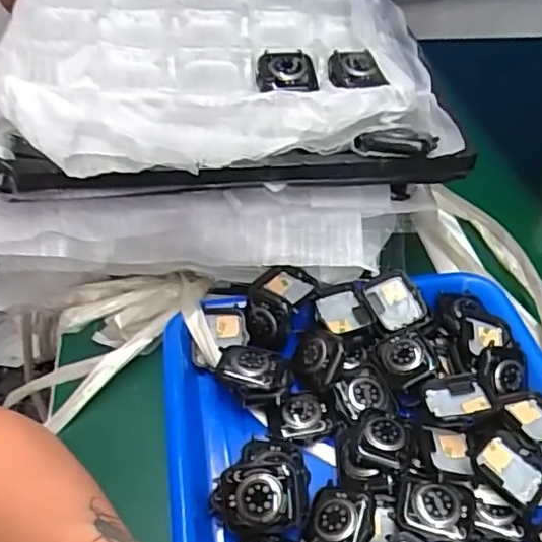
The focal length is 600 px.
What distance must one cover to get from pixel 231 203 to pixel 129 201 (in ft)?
0.219

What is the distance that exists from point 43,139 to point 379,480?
282 millimetres

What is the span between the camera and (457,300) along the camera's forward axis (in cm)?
43.2

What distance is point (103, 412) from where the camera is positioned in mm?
413

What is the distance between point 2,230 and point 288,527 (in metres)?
0.250

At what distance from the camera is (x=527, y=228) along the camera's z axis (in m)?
1.073

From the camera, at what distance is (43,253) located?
389 millimetres

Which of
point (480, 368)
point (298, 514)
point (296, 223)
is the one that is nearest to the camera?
point (298, 514)

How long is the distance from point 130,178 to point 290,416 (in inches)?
6.99

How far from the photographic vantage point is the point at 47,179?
371mm

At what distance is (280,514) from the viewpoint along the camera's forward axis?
315 millimetres

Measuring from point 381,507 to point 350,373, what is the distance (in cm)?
9.3

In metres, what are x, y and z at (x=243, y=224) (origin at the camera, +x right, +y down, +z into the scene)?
(-0.018, -0.031, 0.412)

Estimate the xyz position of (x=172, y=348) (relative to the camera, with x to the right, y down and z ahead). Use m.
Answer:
(-0.068, 0.054, 0.419)

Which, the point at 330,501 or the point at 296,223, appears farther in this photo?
the point at 296,223

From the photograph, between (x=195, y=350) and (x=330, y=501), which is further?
(x=195, y=350)

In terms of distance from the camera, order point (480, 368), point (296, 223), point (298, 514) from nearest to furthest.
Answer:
point (298, 514) → point (480, 368) → point (296, 223)

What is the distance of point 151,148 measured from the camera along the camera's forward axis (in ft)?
1.222

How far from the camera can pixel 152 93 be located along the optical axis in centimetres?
38.6

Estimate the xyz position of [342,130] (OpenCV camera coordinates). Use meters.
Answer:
(0.046, -0.089, 0.391)

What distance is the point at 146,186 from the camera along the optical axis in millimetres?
387

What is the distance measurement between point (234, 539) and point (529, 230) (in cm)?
92.8

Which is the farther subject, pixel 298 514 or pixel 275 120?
pixel 275 120
